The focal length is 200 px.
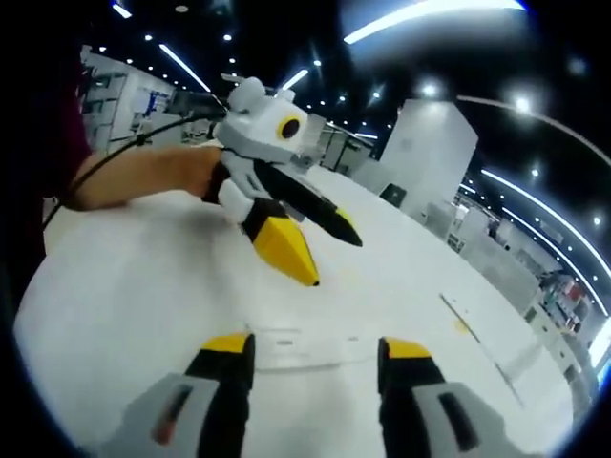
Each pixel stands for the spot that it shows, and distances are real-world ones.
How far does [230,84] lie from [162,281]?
20.144ft

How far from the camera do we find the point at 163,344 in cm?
9.3

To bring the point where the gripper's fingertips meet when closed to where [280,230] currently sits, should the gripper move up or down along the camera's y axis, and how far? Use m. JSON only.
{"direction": "up", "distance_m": 0.062}

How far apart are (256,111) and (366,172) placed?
1.783 metres

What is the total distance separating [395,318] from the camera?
0.694 ft

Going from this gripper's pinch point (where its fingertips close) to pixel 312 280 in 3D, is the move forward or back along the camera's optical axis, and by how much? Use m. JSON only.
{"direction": "back", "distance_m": 0.027}

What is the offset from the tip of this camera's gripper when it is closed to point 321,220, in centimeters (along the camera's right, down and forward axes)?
(-0.4, -7.6, 6.4)

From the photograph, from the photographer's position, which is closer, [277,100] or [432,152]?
[277,100]

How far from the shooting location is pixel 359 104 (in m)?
3.849

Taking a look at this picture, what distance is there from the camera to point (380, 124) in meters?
4.241

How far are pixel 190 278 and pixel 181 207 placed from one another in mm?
152

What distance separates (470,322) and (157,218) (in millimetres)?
516

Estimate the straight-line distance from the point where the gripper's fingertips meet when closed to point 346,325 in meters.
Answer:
0.059

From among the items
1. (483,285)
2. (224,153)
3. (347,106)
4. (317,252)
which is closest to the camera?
(224,153)

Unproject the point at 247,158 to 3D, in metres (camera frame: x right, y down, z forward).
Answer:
(-0.055, -0.070, 0.151)

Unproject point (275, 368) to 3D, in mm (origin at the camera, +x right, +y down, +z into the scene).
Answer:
(-26, 87, 117)

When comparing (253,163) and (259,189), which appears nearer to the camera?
(259,189)

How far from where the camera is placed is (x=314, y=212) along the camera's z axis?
0.190m

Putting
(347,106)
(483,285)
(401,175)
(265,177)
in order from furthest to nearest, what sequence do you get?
1. (347,106)
2. (401,175)
3. (483,285)
4. (265,177)

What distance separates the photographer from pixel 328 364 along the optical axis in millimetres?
134

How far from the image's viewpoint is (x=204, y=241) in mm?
208

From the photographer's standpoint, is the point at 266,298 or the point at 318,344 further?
the point at 266,298

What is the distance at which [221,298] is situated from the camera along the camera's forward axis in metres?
0.153

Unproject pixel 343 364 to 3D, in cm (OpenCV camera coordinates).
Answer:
(2.3, 9.7, 13.8)

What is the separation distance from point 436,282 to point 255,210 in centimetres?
38.4

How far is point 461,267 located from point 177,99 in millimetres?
6573

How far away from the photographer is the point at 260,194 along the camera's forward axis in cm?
12.0
